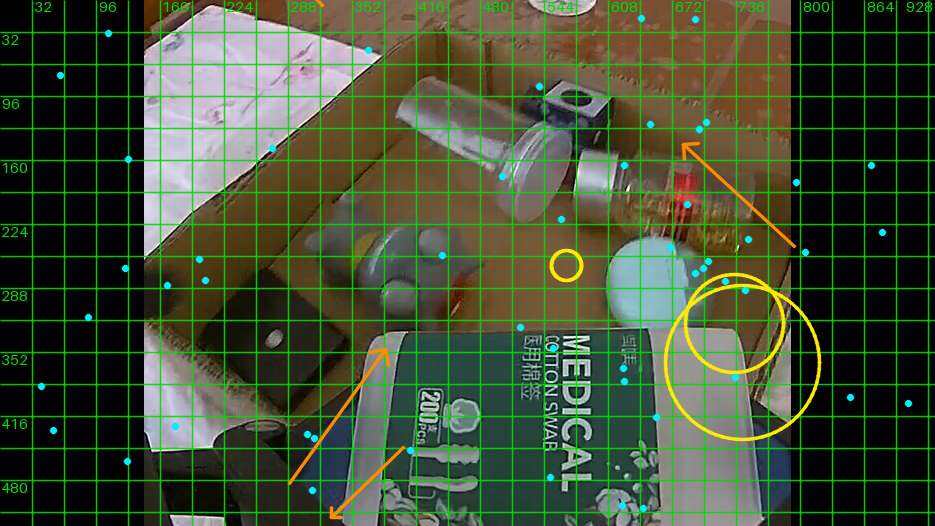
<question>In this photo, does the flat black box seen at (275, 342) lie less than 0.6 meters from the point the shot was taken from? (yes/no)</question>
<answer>Yes.</answer>
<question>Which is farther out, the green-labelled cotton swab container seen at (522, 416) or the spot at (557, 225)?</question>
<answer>The spot at (557, 225).</answer>
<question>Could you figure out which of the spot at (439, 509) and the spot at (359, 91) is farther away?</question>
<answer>The spot at (359, 91).</answer>
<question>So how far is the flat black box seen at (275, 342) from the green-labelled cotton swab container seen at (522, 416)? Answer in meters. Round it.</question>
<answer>0.22 meters.</answer>
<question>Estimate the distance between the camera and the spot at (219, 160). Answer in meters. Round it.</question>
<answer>0.42 meters.</answer>
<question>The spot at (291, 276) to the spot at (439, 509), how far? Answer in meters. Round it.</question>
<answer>0.25 meters.</answer>
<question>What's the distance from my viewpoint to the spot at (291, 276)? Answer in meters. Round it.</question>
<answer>0.34 meters.</answer>
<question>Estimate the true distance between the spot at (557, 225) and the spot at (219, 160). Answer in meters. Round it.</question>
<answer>0.24 meters.</answer>
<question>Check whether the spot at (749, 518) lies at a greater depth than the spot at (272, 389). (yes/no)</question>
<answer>No.</answer>
